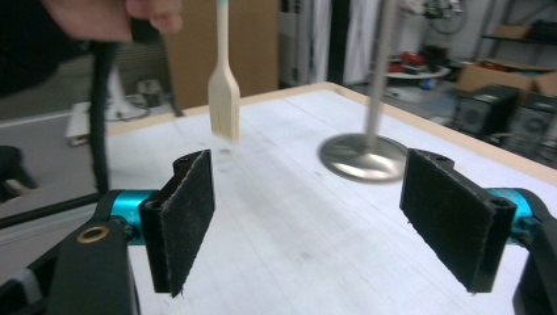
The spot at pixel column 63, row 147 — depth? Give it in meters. Approximately 1.92m.
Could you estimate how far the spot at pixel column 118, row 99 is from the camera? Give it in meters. Approximately 2.18m.
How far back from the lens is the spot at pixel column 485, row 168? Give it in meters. Approximately 0.41m.
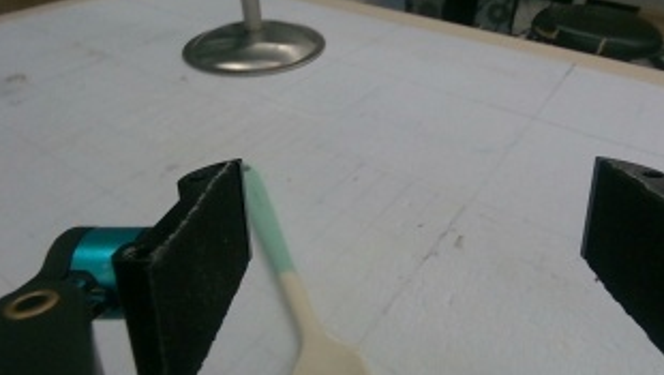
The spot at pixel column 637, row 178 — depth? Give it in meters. Approximately 0.08m.
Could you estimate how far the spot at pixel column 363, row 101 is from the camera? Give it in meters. Approximately 0.40m.
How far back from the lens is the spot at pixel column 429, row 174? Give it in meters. Approximately 0.31m.
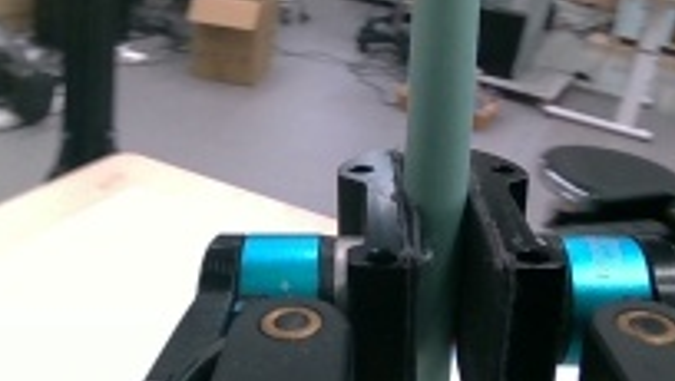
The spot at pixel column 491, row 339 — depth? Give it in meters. Approximately 0.08m.
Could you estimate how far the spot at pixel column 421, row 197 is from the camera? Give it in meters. Approximately 0.09m.
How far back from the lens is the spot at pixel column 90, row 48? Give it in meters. Approximately 1.41m.
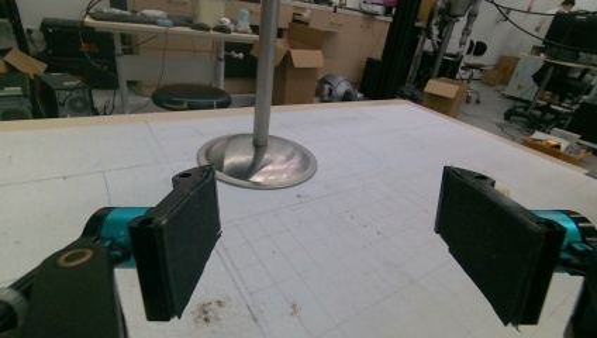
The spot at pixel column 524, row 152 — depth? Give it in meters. Approximately 0.55m.
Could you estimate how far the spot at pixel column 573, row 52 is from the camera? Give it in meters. Approximately 2.91m.
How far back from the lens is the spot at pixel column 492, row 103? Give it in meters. Approximately 3.90m.
